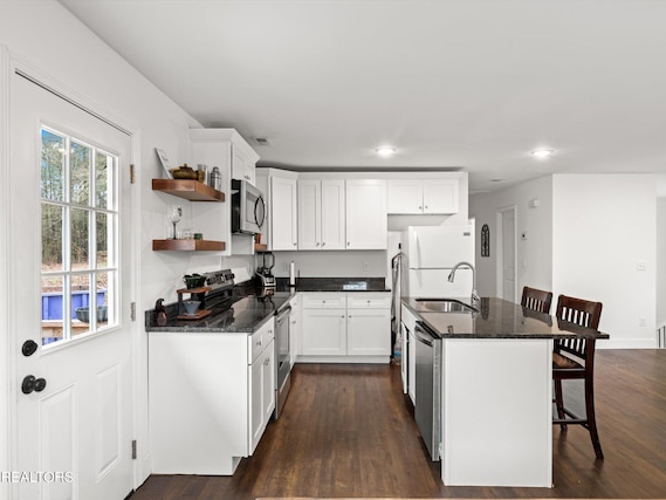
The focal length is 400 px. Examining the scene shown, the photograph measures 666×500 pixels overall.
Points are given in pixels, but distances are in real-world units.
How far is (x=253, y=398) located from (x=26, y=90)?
1851mm

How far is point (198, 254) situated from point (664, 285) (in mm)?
8434

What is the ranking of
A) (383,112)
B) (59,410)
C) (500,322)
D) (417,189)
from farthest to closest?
(417,189), (383,112), (500,322), (59,410)

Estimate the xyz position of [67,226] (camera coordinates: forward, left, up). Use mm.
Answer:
(1759, 1140, 101)

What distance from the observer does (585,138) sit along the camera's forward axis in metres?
3.62

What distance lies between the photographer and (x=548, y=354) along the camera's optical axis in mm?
2204

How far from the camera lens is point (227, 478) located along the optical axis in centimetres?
235

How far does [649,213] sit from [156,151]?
6.03 metres

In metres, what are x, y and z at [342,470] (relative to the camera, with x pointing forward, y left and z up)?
(2.42, -0.06, -1.32)

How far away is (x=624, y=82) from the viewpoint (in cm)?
238

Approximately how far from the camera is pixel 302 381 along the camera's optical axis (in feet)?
13.4

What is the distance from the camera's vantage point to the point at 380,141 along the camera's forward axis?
12.2ft

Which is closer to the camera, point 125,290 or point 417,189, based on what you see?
point 125,290

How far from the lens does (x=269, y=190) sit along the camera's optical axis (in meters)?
4.56

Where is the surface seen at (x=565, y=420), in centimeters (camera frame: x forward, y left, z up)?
(253, -148, -109)

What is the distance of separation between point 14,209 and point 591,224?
6001 millimetres

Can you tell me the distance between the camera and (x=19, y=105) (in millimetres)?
1490

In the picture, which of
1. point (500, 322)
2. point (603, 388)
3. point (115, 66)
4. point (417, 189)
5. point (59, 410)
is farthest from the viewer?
point (417, 189)

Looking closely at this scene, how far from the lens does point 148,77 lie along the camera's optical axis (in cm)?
238

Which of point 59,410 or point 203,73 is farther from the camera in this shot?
point 203,73

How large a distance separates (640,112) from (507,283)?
4104mm

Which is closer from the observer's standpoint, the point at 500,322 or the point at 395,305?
the point at 500,322

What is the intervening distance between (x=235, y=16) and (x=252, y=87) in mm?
764
